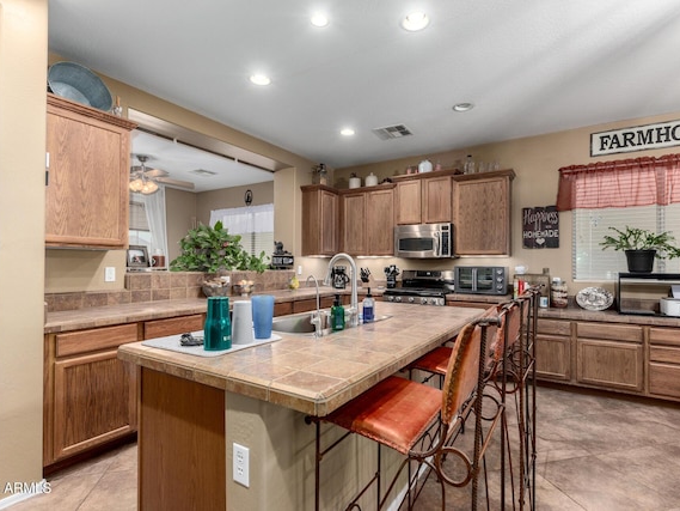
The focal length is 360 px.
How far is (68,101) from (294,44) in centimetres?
152

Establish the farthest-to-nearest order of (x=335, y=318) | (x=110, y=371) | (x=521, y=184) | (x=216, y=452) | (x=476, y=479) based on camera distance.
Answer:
(x=521, y=184), (x=110, y=371), (x=335, y=318), (x=216, y=452), (x=476, y=479)

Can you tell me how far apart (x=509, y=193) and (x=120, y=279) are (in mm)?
4033

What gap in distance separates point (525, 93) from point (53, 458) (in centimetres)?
429

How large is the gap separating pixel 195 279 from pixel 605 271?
14.0 feet

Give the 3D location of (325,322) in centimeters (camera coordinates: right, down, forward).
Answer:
(-9, 41, 225)

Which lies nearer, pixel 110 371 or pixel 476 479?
pixel 476 479

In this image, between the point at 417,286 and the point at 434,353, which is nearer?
the point at 434,353

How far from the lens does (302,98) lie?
11.0 feet

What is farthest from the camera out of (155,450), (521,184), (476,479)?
(521,184)

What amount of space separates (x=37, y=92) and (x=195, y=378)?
197 cm

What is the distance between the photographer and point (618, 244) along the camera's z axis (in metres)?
3.65

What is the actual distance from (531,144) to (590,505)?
12.0 feet

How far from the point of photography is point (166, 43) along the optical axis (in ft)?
8.33

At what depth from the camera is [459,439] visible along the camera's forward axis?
8.53 feet

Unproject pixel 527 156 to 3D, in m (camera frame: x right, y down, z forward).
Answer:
(2.24, -1.18, 4.26)

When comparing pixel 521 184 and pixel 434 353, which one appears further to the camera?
pixel 521 184

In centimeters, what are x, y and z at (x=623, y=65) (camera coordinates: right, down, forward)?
(215, -144, 269)

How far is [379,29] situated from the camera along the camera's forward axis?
235cm

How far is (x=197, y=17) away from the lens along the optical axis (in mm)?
2272

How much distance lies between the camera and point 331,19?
2.27m

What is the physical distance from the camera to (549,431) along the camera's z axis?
8.96 feet

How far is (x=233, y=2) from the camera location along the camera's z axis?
2.15m
